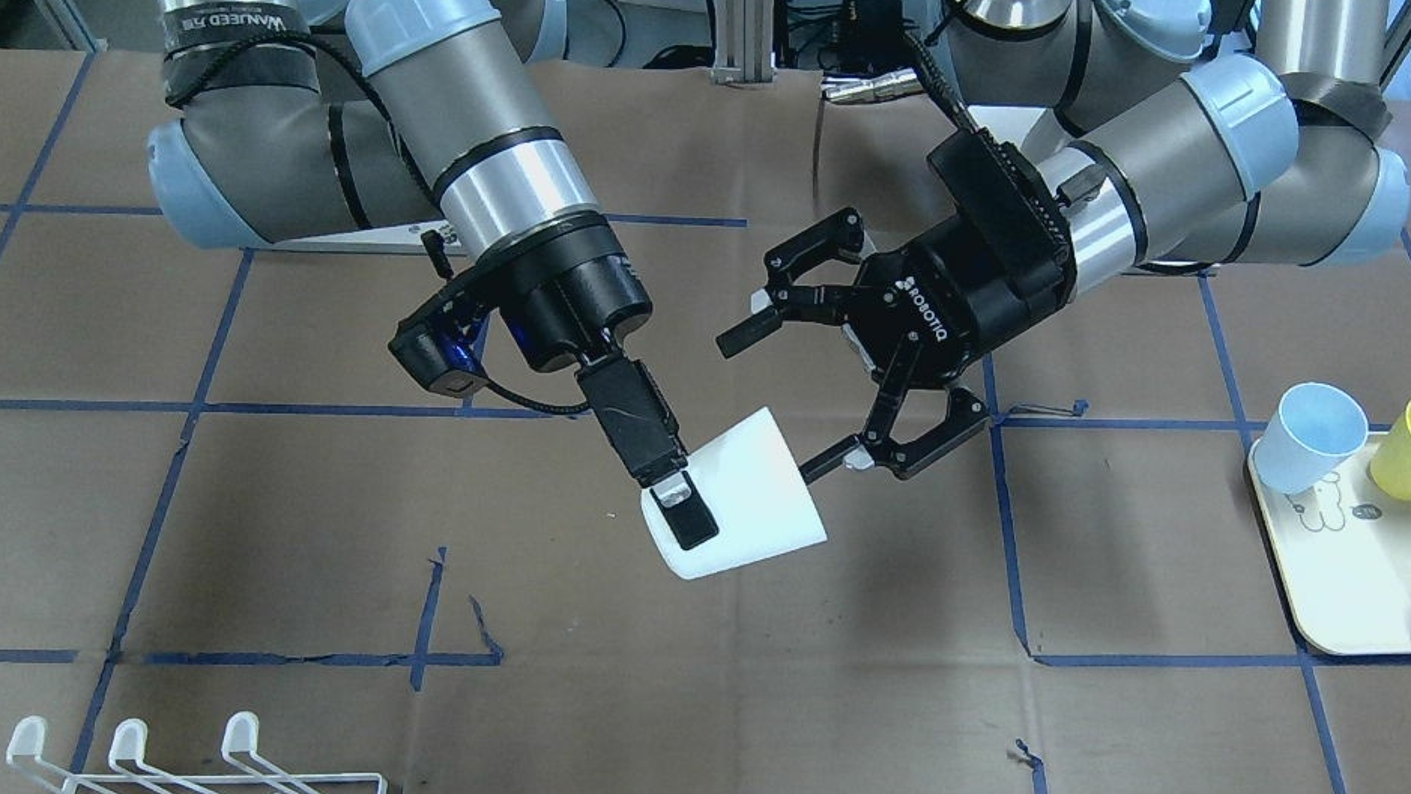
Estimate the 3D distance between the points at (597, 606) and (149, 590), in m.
0.367
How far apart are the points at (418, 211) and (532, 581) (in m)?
0.339
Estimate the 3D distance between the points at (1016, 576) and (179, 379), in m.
0.781
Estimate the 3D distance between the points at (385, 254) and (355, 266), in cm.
3.1
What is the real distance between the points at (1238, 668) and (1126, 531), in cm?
14.9
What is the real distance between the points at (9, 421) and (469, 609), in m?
0.467
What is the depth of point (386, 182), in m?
0.625
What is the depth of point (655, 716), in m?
0.826
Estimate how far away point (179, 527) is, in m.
0.892
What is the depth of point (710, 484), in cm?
55.2
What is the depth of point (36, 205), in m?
1.057
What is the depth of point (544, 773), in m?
0.800
